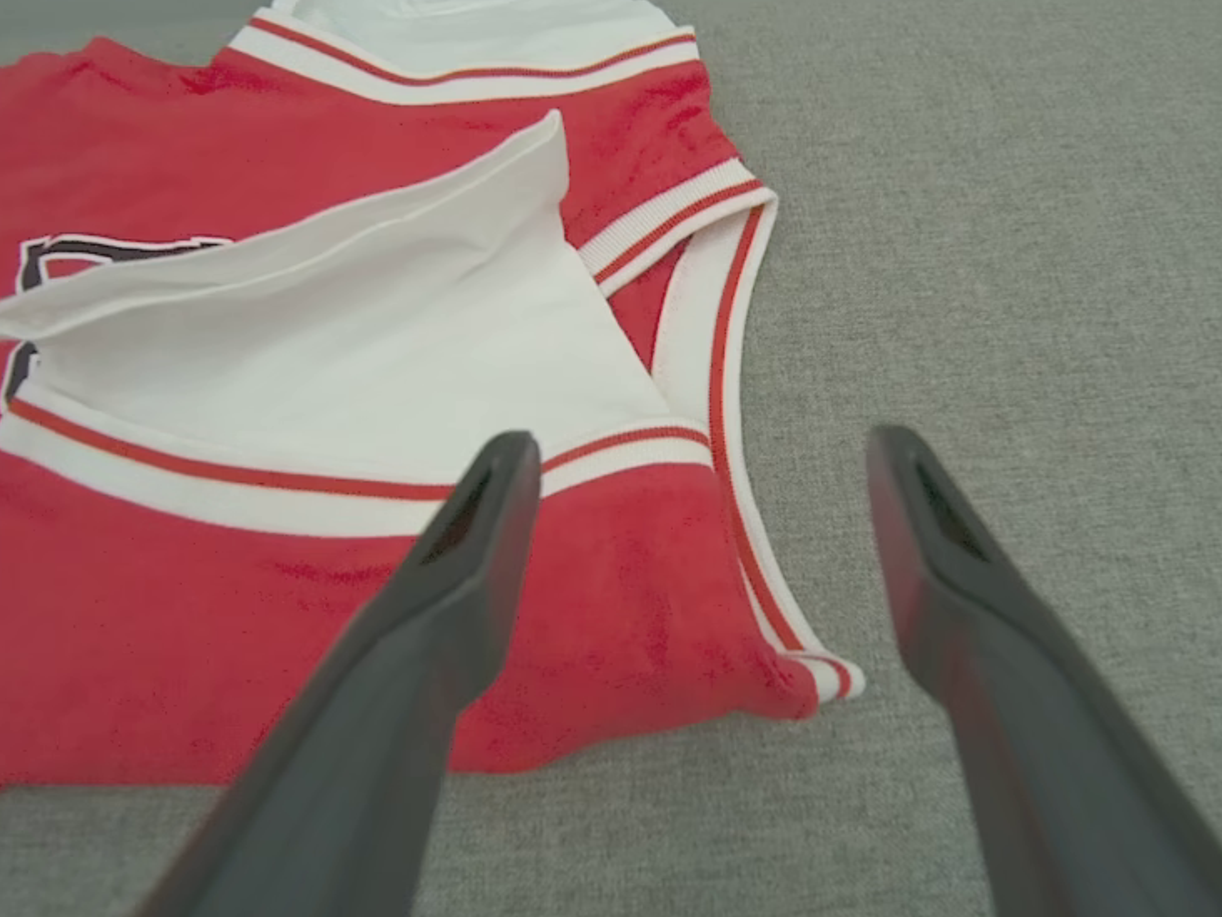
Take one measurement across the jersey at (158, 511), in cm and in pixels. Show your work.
Real span ≈ 11.1 cm
Edge pixels: (111, 264), (211, 781)
Apparent span = sqrt((211 - 111)^2 + (781 - 264)^2) = 527 px
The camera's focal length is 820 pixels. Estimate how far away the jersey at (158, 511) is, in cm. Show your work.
Distance = focal length * real span / apparent span = 820 * 11.1 / 527 = 17.3 cm
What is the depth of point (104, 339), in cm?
18.3
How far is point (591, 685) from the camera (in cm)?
15.3
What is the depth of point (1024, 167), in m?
0.258
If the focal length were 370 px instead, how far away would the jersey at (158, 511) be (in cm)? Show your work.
Distance = focal length * real span / apparent span = 370 * 11.1 / 527 = 7.8 cm
